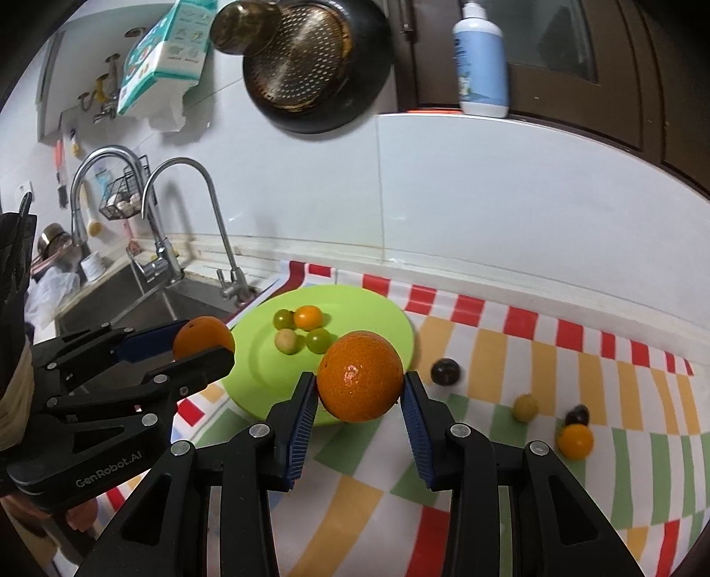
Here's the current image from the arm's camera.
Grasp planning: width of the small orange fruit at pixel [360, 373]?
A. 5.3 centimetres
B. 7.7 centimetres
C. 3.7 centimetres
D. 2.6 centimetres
C
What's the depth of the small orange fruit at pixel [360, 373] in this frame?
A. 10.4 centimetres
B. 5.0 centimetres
A
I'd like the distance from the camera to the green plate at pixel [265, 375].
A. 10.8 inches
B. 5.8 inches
A
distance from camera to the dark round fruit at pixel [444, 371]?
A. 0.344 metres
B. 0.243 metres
B
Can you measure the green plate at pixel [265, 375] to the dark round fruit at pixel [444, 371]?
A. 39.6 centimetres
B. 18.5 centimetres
B
